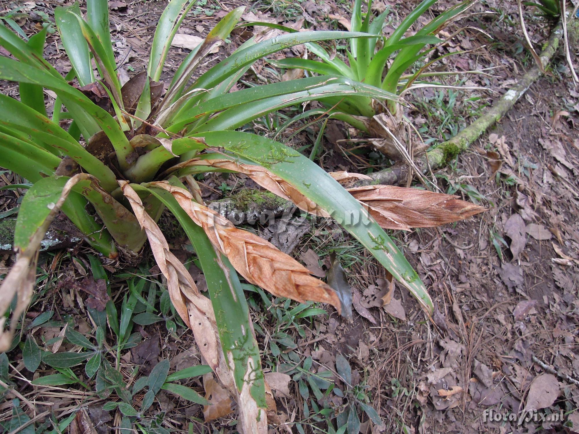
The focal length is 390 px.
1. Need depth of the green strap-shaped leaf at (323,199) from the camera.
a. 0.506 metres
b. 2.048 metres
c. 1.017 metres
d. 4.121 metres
a
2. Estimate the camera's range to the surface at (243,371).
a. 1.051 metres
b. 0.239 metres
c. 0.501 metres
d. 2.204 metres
c
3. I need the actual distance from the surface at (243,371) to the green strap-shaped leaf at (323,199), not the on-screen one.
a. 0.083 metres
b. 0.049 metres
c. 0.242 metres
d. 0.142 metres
c
